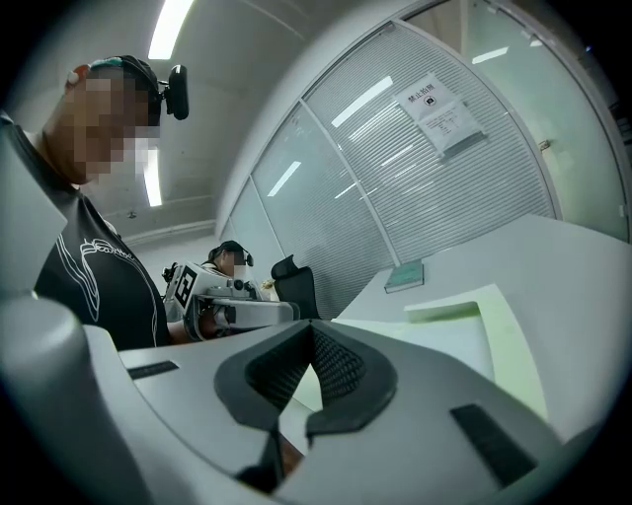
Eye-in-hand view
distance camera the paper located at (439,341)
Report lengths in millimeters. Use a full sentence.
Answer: The distance from the camera to the paper located at (439,341) is 242 mm.
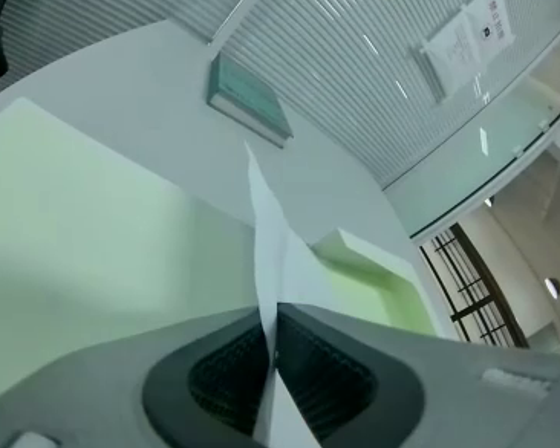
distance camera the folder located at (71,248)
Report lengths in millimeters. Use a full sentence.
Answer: The distance from the camera to the folder located at (71,248) is 102 mm.
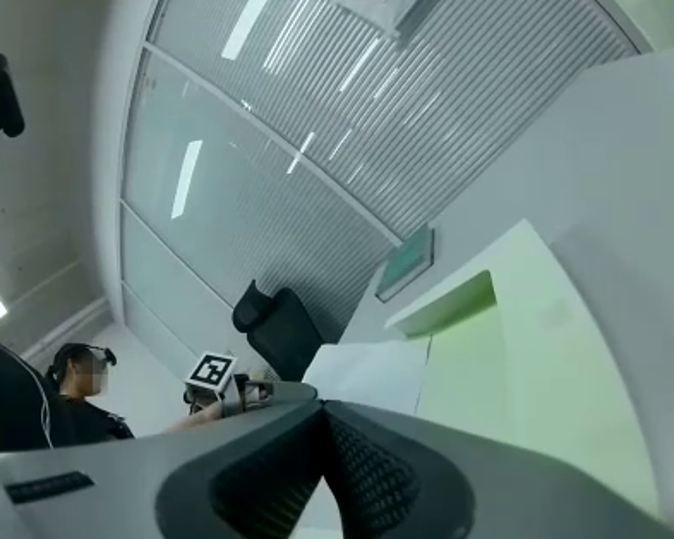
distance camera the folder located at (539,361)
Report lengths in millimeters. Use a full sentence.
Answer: The distance from the camera to the folder located at (539,361) is 128 mm.
